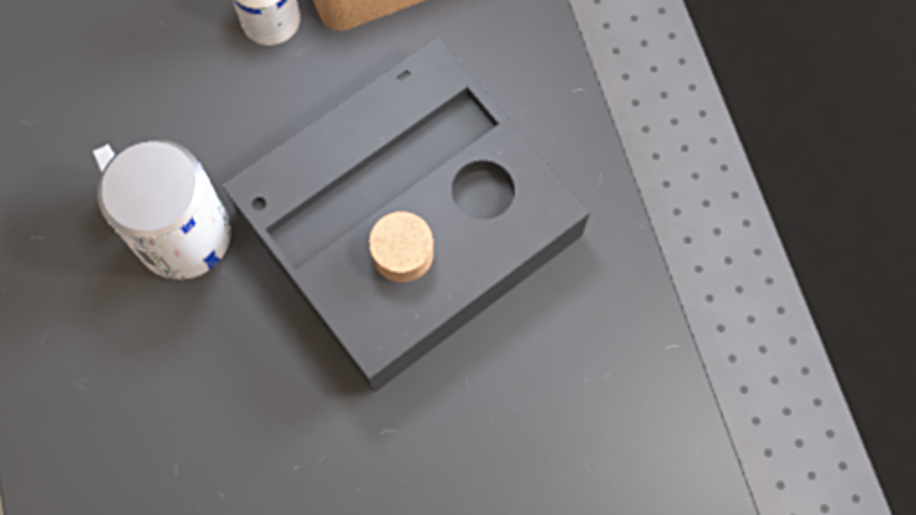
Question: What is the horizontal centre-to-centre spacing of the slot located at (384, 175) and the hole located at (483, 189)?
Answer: 7 cm

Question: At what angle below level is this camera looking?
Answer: 73°

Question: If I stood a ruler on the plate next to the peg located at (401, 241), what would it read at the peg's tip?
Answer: 3 cm

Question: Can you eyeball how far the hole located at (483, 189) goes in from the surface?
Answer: 2 cm

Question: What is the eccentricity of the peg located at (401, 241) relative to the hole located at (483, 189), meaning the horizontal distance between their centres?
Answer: 8 cm

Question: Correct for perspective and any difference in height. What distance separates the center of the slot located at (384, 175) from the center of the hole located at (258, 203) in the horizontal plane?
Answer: 10 cm

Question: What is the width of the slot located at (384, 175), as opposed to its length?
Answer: 4 cm

